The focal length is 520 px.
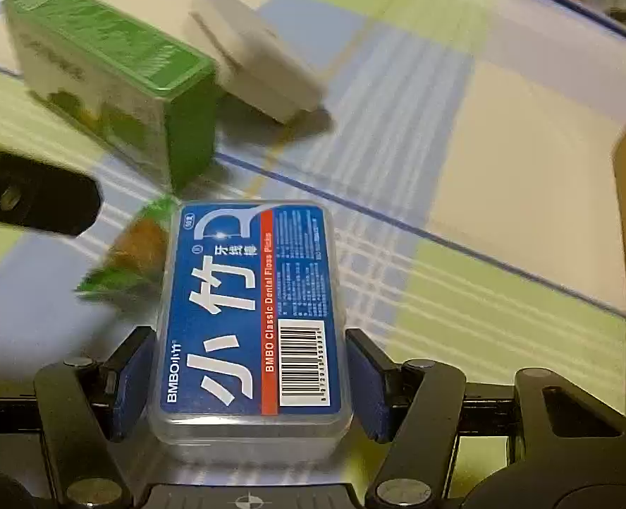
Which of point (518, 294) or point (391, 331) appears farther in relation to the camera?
point (518, 294)

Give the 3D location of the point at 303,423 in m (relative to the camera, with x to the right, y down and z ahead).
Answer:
(-0.002, 0.039, 0.118)

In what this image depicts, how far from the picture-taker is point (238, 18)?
0.208 metres

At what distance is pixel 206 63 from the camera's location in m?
0.182

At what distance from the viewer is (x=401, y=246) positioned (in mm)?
218

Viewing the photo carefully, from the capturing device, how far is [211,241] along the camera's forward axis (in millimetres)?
147

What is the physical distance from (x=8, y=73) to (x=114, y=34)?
0.339 ft

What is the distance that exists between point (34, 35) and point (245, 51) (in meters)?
0.096

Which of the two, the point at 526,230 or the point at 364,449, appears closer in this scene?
the point at 364,449

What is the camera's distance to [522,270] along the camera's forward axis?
22.3cm

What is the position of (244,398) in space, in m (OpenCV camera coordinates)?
(-0.015, 0.034, 0.119)

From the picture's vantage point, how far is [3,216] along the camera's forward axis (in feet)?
0.343

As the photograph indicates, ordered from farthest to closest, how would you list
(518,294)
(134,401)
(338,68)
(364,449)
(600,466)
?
(338,68) > (518,294) > (364,449) > (134,401) > (600,466)

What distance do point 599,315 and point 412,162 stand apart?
0.382 feet

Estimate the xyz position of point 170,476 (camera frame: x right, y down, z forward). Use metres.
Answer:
(-0.038, 0.062, 0.134)

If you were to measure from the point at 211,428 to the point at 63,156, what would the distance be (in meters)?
0.156

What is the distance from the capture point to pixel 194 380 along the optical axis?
0.395 ft

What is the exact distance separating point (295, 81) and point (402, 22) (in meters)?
0.164

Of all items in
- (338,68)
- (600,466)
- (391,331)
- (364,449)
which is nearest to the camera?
(600,466)

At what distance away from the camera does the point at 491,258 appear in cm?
22.4

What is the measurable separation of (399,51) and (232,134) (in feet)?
0.454

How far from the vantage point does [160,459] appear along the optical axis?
137 mm
